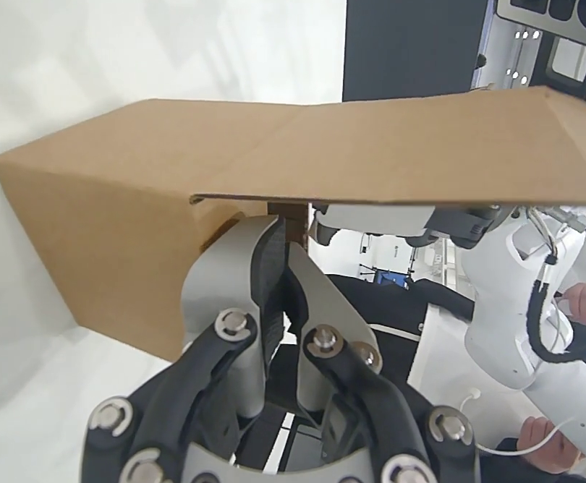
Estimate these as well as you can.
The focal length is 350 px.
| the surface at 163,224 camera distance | 3.7 inches. |
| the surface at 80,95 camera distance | 5.2 inches. |
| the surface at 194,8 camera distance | 7.5 inches. |
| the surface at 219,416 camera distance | 3.2 inches. |
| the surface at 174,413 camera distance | 2.7 inches. |
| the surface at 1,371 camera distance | 4.6 inches. |
